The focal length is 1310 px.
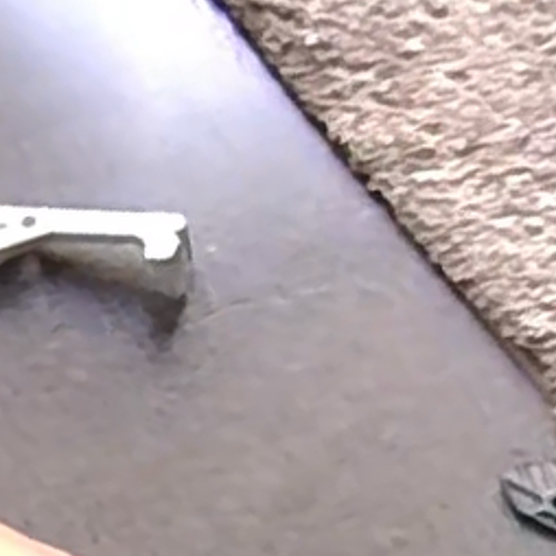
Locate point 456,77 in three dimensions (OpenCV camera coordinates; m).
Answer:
(0.109, -0.123, 0.813)

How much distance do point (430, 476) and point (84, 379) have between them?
0.655 ft

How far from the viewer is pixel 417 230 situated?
774 millimetres

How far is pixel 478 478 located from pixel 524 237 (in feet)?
0.47

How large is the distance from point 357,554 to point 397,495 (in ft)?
0.13

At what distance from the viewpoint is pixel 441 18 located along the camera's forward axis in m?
0.83

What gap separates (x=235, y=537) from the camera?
2.254 ft

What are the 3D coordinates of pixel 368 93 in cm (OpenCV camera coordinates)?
(5.5, -11.4, 80.8)

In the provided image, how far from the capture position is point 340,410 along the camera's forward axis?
735 millimetres

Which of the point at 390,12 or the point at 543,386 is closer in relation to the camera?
the point at 543,386

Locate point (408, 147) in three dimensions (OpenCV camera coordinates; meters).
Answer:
(0.078, -0.078, 0.792)

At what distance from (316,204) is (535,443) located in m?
0.19

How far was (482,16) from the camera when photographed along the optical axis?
0.83 metres

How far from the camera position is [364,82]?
0.81 metres

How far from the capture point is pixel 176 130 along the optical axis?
32.28 inches

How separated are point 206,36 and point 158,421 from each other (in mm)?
272

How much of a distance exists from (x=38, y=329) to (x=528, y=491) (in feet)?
0.94

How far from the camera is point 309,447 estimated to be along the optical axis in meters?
0.73

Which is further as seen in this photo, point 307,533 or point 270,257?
point 270,257

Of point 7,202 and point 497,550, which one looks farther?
point 7,202

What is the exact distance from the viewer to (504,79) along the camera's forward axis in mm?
811
